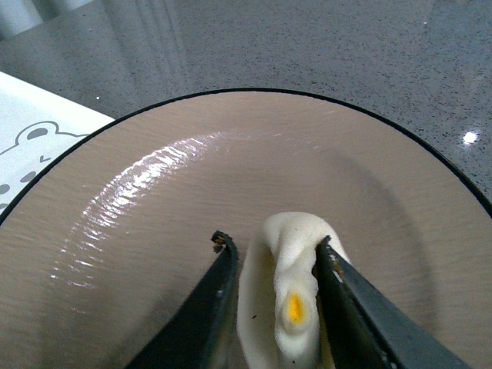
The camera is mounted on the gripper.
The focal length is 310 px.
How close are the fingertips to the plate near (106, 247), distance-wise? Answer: It's 0.096 meters.
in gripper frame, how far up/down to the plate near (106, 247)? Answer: It's 0.034 meters down in the gripper's frame.
